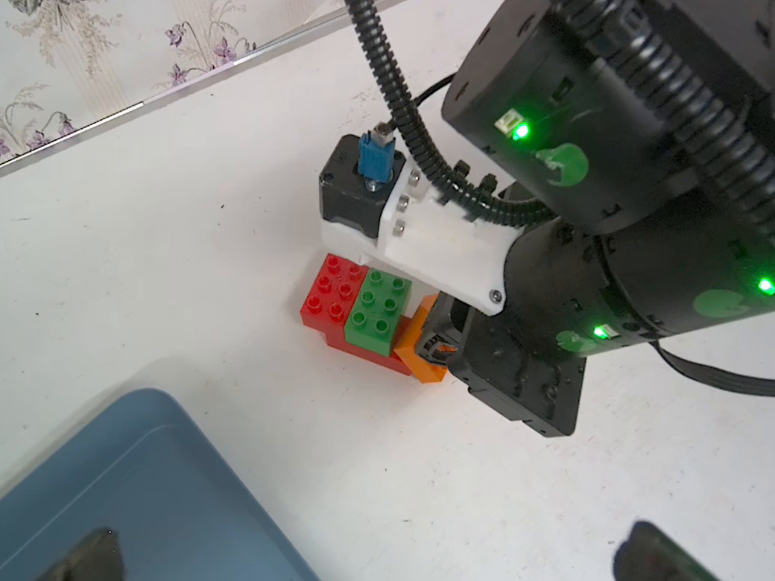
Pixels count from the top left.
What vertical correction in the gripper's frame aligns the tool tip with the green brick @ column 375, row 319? 91 millimeters down
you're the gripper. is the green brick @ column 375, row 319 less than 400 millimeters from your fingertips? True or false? true
